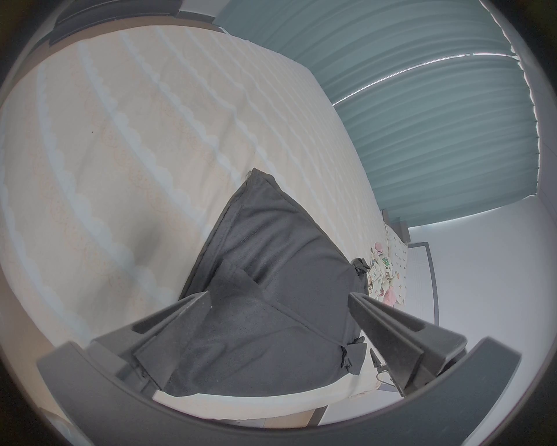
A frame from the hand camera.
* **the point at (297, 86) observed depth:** 47 cm.
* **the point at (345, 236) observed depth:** 44 cm.
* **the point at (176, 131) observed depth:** 14 cm.
